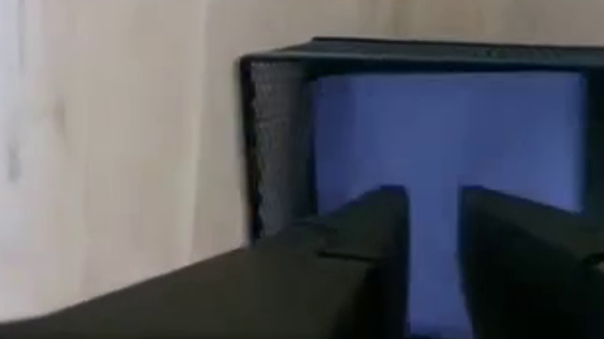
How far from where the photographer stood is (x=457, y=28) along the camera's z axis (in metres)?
0.174

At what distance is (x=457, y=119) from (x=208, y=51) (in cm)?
8.5

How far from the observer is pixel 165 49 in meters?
0.214

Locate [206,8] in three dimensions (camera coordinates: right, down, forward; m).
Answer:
(-0.030, -0.052, 0.204)

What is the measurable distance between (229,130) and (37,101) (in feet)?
0.257

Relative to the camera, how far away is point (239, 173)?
217 mm

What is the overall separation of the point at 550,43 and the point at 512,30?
1.1 cm

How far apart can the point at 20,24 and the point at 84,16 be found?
0.028m

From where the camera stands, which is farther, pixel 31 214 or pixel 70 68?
pixel 31 214

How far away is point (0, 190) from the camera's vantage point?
261 mm

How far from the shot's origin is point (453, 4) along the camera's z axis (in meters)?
0.172

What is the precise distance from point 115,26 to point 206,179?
6.0 cm

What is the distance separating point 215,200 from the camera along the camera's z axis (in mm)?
223

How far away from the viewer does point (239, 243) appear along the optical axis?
8.86 inches

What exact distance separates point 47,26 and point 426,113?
141 mm

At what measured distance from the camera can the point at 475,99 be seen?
0.562ft

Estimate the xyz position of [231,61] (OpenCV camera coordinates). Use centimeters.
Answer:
(-2.2, -3.5, 20.6)

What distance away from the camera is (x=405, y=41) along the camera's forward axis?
18.0cm

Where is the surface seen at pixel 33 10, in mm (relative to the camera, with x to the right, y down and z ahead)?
(-94, -57, 231)
